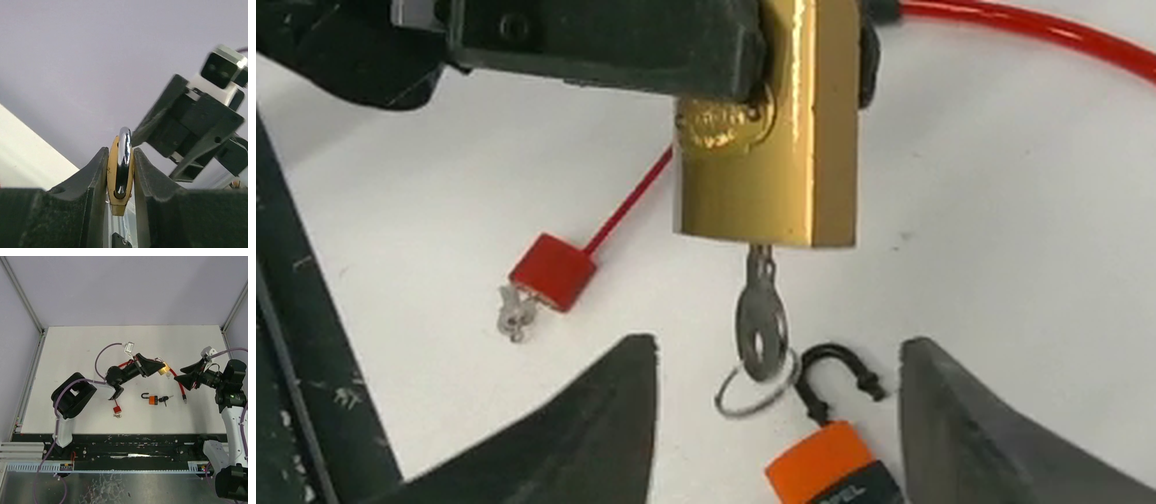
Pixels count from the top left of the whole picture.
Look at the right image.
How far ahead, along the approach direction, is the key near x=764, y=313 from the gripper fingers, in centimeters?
Roughly 0.7cm.
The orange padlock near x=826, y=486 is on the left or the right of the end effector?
The orange padlock near x=826, y=486? right.
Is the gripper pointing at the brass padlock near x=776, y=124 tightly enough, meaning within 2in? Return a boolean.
True
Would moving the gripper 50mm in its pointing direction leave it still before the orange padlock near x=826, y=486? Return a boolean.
True
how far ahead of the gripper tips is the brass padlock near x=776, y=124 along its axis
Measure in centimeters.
About 2.0cm, forward only.
